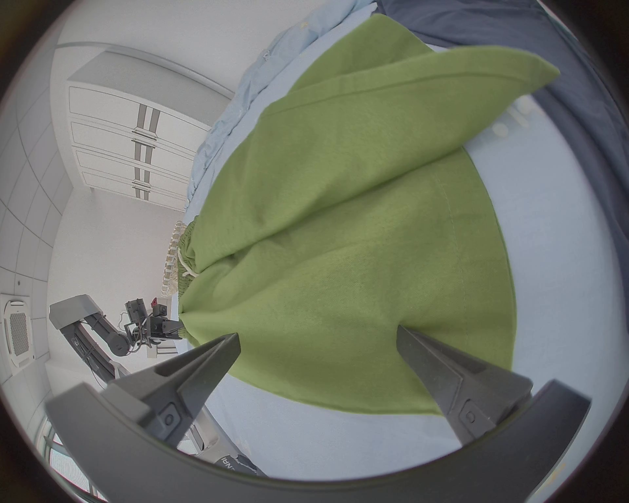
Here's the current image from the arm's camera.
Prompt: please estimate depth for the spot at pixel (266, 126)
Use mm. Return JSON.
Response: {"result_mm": 123}

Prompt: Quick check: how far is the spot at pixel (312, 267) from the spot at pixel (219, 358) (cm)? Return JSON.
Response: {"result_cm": 7.6}

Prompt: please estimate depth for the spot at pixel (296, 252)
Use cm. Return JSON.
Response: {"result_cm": 13.4}

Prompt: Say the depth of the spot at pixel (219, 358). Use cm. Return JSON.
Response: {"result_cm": 6.8}

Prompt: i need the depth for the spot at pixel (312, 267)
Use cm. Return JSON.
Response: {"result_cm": 11.3}

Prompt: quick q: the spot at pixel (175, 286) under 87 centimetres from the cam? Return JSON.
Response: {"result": true}

